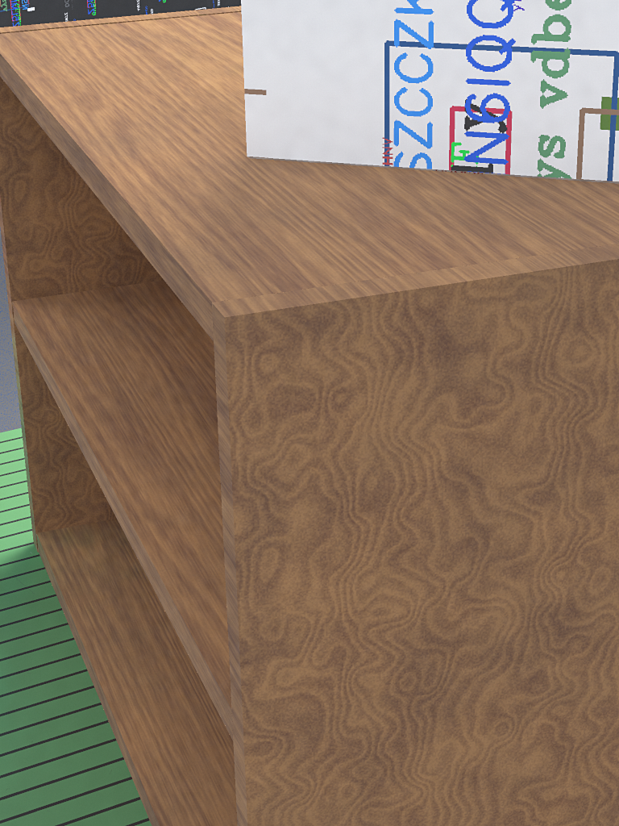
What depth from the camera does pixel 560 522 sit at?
1.627 feet

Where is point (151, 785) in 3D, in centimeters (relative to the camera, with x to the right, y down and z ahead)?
(-6.6, 15.6, 68.0)

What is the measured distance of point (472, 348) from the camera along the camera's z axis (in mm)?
460

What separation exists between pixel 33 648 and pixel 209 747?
13.5 centimetres

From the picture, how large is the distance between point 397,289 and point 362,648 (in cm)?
11.3

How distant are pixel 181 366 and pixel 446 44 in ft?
0.839

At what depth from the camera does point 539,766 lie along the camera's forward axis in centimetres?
53.3

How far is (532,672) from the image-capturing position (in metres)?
0.516

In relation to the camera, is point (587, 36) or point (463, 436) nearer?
point (463, 436)

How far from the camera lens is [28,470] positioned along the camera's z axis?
864 mm

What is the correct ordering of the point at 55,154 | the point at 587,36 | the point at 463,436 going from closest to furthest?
1. the point at 463,436
2. the point at 587,36
3. the point at 55,154

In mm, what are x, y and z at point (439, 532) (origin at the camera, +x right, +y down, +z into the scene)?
(39, 36, 482)

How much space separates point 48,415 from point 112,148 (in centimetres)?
29.4

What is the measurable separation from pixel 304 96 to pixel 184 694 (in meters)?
0.306

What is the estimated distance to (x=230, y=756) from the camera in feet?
2.285

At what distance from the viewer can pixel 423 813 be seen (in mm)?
524

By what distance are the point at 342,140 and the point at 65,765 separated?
0.317 m

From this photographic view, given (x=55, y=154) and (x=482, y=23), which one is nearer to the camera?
(x=482, y=23)

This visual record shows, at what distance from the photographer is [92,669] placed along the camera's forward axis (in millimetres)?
763

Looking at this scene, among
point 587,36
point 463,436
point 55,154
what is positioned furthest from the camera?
point 55,154

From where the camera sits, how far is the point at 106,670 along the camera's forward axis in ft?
2.484

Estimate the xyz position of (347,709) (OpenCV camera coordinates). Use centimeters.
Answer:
(1.2, 9.1, 49.7)

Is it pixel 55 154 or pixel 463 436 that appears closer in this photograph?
pixel 463 436
